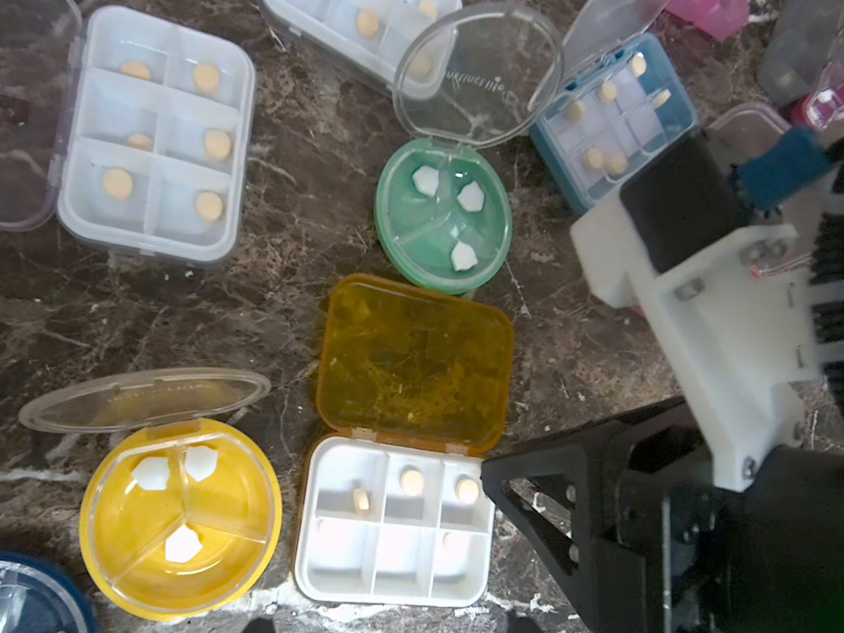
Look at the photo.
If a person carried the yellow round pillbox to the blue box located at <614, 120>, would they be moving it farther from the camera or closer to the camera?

farther

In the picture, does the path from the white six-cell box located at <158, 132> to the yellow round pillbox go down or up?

down

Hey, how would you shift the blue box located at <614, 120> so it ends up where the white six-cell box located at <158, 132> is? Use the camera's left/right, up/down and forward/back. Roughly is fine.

left 238 millimetres; down 49 millimetres; back 85 millimetres

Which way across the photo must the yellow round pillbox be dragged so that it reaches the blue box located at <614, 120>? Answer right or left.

right

